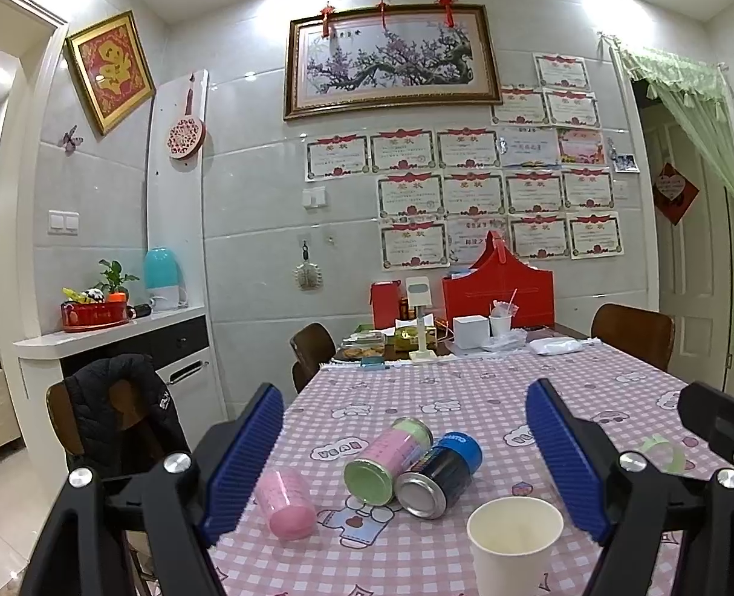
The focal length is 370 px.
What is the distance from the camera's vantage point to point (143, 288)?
4.920ft

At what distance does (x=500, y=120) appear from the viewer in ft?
4.614

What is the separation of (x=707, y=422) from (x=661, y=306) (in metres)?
2.703

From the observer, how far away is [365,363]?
38.43 inches

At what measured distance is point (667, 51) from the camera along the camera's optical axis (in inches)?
48.48

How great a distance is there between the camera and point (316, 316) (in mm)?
1581

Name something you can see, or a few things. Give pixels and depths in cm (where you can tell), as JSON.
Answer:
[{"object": "white paper cup", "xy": [512, 552]}, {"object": "pink cup", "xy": [285, 503], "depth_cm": 34.0}]

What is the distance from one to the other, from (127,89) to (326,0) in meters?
1.080

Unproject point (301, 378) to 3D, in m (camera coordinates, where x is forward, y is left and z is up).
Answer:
(1.078, 0.196, -0.238)

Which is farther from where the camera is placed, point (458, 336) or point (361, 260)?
point (361, 260)

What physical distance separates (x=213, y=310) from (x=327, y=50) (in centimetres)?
131.8

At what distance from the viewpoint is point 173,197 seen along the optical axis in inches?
62.29

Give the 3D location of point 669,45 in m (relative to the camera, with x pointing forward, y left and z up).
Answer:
(1.222, -1.705, 1.473)

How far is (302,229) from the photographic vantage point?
5.098 ft

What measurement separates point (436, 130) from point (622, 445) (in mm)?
1389

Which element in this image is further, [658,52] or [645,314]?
[658,52]

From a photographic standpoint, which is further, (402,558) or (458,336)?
(458,336)

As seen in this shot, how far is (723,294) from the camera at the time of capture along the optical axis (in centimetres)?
150.3
